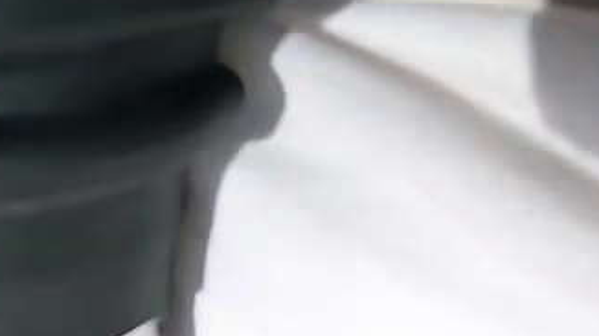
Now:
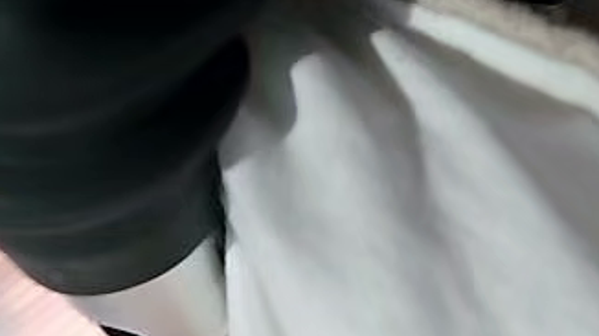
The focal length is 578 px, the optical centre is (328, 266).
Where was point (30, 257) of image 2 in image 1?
on the gripper
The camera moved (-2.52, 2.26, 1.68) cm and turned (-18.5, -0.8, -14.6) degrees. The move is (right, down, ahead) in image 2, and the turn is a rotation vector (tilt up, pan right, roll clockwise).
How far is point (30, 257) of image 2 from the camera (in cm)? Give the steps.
In image 1: it moves with the camera, so can't triangulate
Depth by eye: about 8.6 cm
